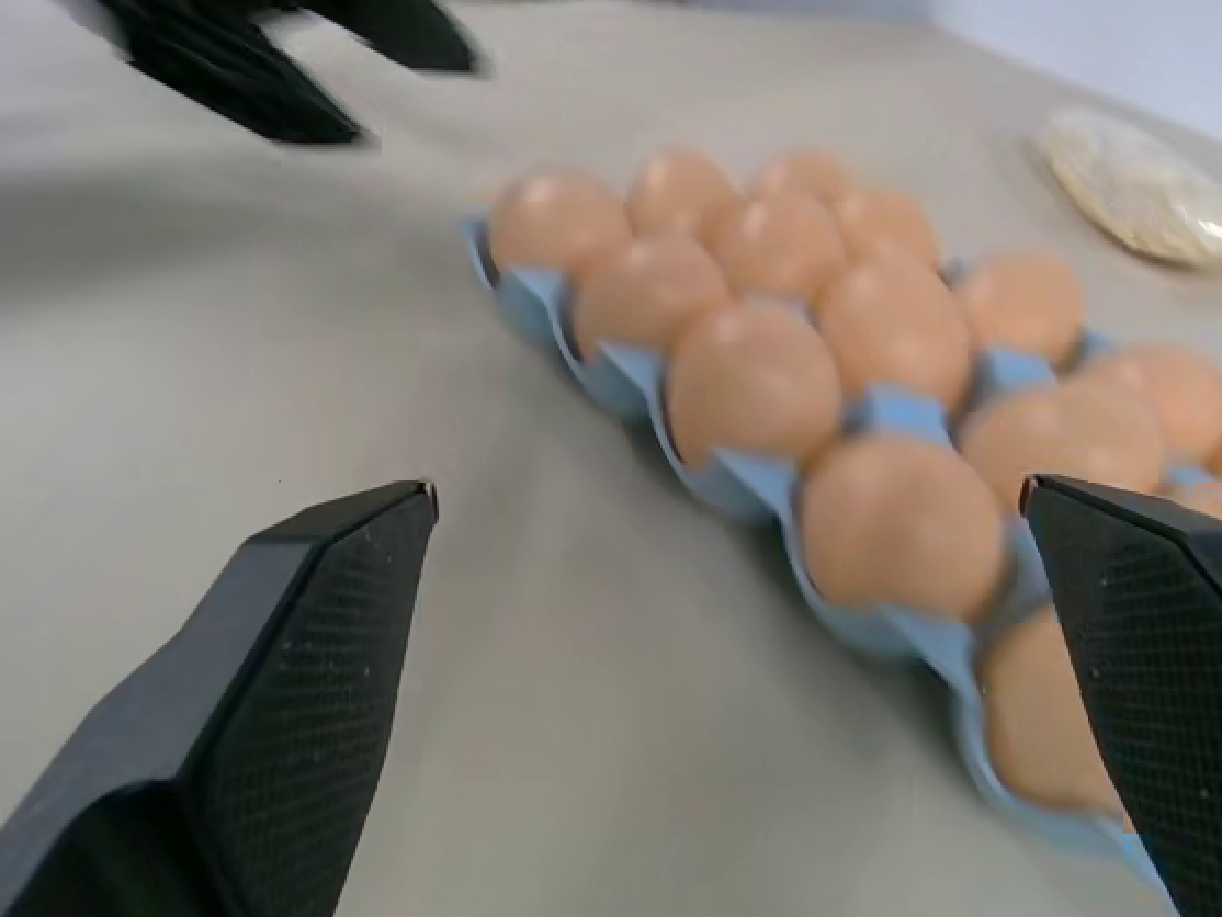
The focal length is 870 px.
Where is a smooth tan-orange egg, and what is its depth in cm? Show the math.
Location: (900, 518)
Edge pixels: (801, 512), (1002, 535)
Apparent size = sqrt((1002 - 801)^2 + (535 - 512)^2) = 202 px
Actual size ≈ 4.2 cm
Distance from the camera = focal length * actual size / apparent size = 870 * 4.2 / 202 = 18.1 cm
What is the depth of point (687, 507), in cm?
22.6
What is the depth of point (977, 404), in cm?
23.1
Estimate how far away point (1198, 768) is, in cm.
7.0
